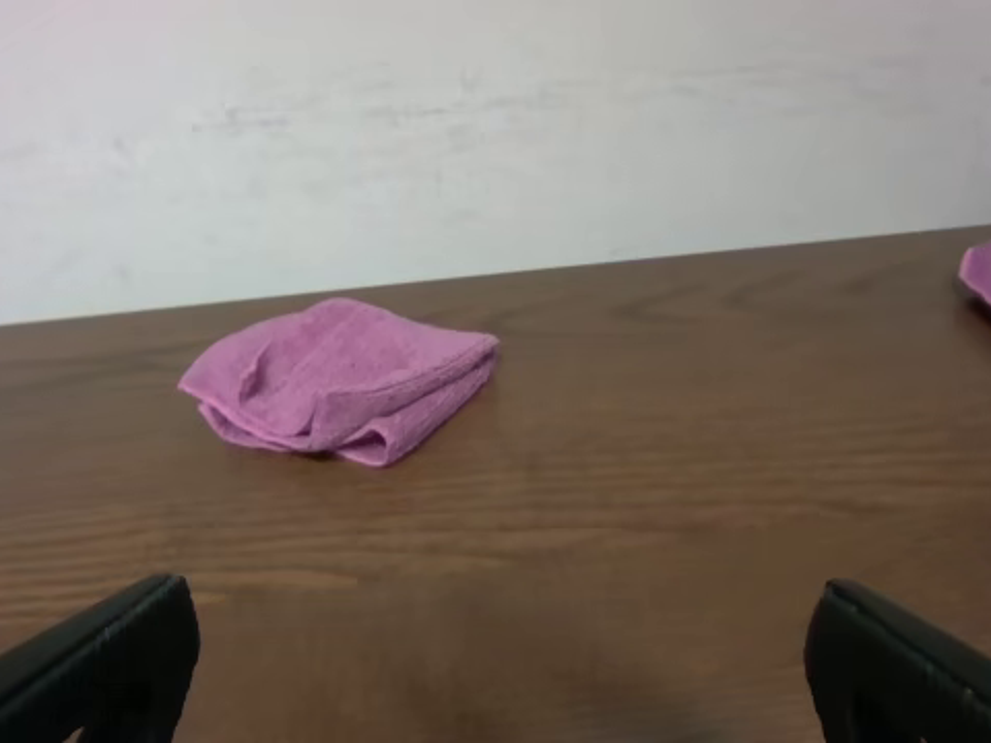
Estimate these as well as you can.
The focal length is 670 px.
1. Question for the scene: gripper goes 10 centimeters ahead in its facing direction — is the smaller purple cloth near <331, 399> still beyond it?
Yes
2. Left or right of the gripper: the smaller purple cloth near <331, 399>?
Left
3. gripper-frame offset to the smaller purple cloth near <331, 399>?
Left 9.3 centimeters, then down 11.1 centimeters, then forward 26.8 centimeters
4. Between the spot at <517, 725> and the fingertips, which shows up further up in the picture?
The fingertips
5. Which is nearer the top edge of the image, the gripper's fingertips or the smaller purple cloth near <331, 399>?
The smaller purple cloth near <331, 399>
